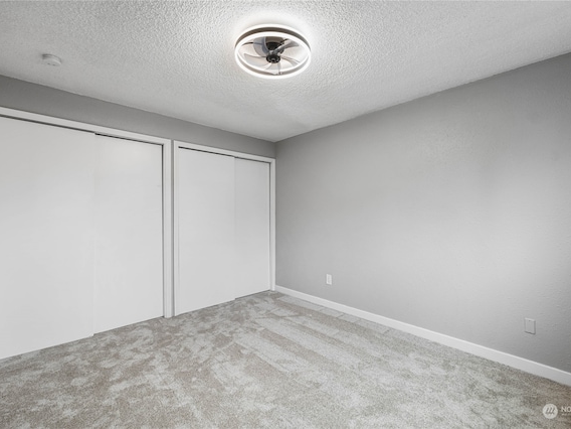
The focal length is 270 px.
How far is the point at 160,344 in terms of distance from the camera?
8.84 ft

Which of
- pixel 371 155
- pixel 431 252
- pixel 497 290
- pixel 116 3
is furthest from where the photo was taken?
pixel 371 155

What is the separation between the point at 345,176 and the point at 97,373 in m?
3.14

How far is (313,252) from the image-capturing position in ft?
12.9

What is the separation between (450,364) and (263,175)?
11.2 feet

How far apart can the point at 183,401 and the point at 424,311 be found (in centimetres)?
233

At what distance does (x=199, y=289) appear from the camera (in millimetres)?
3662

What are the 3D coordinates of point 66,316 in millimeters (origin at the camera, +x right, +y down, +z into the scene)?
(-2136, 1002, 2754)

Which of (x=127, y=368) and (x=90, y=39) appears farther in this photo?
(x=127, y=368)

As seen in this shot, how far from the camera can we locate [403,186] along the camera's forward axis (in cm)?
293

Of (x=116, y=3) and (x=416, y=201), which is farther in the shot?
(x=416, y=201)

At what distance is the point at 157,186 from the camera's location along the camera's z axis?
11.2ft

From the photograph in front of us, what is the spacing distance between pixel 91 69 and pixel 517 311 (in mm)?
4079

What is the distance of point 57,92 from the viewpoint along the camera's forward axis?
2716 millimetres

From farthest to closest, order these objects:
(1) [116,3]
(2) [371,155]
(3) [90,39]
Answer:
(2) [371,155] > (3) [90,39] > (1) [116,3]

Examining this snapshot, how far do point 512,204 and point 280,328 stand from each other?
250 cm

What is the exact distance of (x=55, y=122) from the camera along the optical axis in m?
2.69

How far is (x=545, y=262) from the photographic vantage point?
2.05 meters

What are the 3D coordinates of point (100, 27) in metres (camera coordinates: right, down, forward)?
(-1.20, -1.21, 1.81)

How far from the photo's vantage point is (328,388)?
6.50ft

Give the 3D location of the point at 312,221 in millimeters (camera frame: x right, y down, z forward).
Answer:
(397, 98, 3946)

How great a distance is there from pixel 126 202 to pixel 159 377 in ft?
6.28

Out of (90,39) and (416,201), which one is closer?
(90,39)
